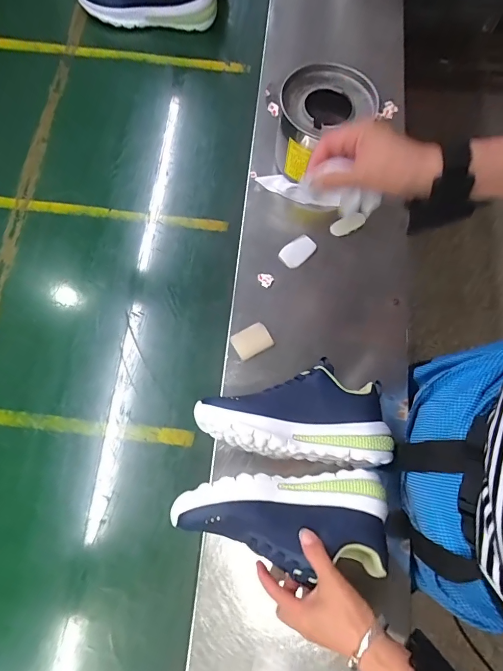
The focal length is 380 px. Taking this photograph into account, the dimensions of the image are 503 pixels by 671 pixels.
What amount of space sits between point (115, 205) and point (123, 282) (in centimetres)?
14.8

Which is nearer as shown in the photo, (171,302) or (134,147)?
(171,302)

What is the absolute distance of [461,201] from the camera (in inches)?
15.15

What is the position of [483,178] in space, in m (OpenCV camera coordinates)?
(0.217, -0.146, 0.355)

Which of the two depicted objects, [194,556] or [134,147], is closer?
[194,556]

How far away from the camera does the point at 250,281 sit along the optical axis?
1.914 ft

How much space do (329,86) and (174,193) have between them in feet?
0.974

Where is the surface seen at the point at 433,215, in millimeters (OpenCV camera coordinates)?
(195, -128, 407)

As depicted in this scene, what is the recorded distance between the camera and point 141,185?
2.165ft

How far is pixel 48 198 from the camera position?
0.653 meters

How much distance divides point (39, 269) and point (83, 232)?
92mm

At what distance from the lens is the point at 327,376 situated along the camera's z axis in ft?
1.581

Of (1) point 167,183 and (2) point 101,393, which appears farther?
(1) point 167,183

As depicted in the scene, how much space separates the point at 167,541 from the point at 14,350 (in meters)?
0.357

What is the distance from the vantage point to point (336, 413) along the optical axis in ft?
1.524

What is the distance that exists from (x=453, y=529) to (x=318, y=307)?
337 millimetres

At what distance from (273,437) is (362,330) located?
250 mm

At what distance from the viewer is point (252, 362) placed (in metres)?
0.553

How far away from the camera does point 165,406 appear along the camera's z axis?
553 millimetres

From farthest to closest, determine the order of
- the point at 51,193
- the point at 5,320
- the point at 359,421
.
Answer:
the point at 51,193 → the point at 5,320 → the point at 359,421

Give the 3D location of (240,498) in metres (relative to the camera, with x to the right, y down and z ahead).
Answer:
(-0.012, 0.176, 0.405)

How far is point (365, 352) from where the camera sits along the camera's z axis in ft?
1.930

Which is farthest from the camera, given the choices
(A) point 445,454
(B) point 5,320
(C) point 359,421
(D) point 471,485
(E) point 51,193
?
(E) point 51,193
